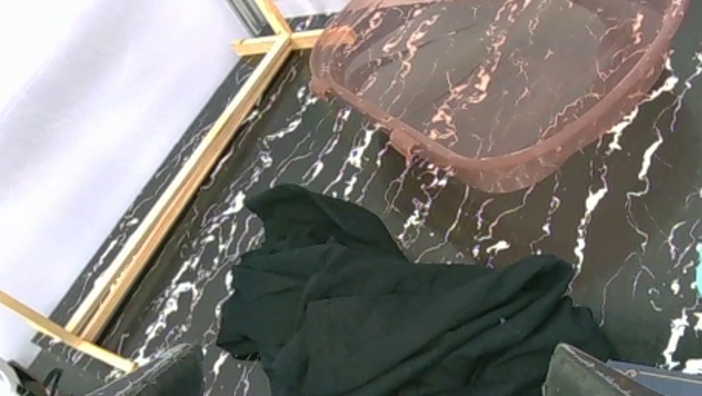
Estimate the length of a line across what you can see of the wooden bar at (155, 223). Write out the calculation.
True span ≈ 57.1 cm
Edge pixels: (79, 335), (285, 35)
Span in the image = √((285 - 79)² + (335 - 35)²) = 364 px
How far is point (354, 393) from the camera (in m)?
0.523
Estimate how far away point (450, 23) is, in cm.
86.1
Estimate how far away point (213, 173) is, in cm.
91.7
